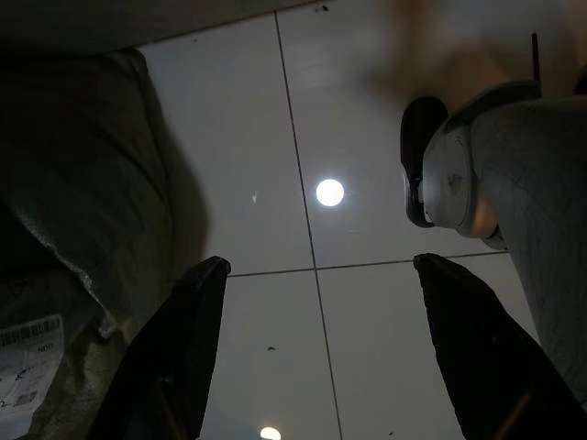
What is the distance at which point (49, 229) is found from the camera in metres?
0.360

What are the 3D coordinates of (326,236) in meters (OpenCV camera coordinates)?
(0.050, 0.035, 0.662)

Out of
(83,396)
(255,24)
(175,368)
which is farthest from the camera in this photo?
(255,24)

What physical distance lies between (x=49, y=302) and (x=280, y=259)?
399 mm

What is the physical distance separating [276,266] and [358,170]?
23.1 cm

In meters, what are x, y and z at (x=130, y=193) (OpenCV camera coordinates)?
(-0.217, -0.029, 0.482)

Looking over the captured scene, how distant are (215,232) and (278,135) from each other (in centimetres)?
20.8

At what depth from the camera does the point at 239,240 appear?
67.9 centimetres

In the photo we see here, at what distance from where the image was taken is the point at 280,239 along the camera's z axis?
2.213 ft

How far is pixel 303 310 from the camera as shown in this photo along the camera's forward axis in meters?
0.713

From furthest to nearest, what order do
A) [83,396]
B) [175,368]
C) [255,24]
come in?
[255,24]
[83,396]
[175,368]

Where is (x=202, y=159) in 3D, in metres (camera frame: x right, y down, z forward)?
(-0.163, -0.097, 0.638)

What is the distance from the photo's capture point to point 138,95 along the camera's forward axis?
57.7 cm

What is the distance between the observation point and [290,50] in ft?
1.889

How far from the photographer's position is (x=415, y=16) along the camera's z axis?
0.529 m

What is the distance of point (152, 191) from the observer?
55.6 cm

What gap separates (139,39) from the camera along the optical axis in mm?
552

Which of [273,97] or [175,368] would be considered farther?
[273,97]

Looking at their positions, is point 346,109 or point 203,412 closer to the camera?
point 203,412

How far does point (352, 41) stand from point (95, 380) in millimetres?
548

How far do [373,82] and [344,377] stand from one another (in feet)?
1.847

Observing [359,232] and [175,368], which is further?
[359,232]

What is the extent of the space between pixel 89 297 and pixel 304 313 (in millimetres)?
421
